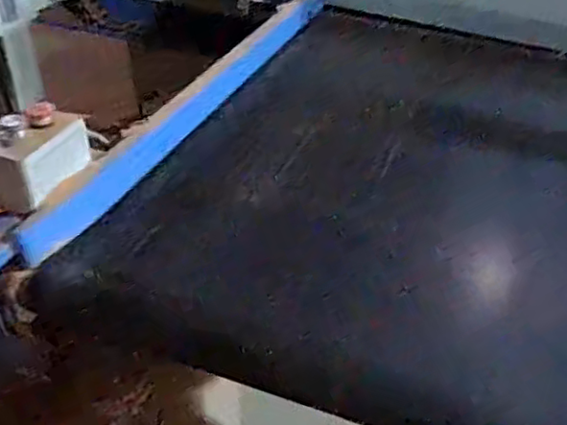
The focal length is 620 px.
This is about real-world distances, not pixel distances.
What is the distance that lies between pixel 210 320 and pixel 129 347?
14.4cm

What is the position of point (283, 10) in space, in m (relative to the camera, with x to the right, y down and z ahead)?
(0.000, -0.462, 1.430)

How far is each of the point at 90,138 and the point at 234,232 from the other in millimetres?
272

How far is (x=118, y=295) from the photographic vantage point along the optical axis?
104.0cm

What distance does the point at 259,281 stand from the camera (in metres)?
1.040

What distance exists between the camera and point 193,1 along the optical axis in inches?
95.57

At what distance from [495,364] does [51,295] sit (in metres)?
0.702

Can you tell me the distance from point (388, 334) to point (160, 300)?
1.248 ft

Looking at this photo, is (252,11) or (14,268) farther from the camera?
(252,11)

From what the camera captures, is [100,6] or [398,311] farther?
[100,6]

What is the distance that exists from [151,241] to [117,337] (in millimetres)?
168

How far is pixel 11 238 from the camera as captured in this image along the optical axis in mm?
798

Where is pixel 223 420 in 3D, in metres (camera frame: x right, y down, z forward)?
(-0.120, 0.413, 1.244)

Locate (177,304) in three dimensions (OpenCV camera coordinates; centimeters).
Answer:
(-17.5, 15.3, 104.7)

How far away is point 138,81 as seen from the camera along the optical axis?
2.662 meters

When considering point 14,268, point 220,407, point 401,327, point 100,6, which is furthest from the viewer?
point 100,6

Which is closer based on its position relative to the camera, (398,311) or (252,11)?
(398,311)

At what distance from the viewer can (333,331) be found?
3.338ft

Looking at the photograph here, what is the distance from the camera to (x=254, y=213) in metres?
1.033

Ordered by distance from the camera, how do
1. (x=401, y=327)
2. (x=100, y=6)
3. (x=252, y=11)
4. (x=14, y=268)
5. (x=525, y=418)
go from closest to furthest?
1. (x=14, y=268)
2. (x=525, y=418)
3. (x=401, y=327)
4. (x=252, y=11)
5. (x=100, y=6)

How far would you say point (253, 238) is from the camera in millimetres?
1045

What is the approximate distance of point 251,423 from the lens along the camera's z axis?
150.0 centimetres

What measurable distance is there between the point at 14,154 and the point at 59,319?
13.79 inches
